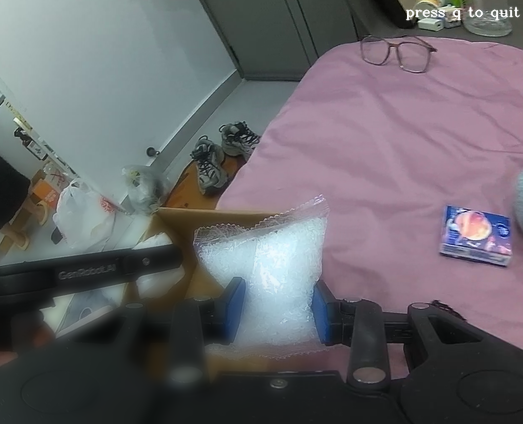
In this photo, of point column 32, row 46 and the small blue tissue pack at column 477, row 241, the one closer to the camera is the small blue tissue pack at column 477, row 241.
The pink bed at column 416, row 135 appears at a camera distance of 34.5 centimeters.
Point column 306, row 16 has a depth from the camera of 105.6 centimeters.
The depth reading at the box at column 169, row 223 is 32.0 centimeters.
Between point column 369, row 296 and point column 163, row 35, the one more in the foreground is point column 369, row 296.
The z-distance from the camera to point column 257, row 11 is 115.3 centimeters.
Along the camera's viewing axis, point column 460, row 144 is 31.2 centimeters out.
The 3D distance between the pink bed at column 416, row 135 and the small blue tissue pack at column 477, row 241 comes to 16.8 centimeters.
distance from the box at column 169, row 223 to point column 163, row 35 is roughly 120.8 centimeters
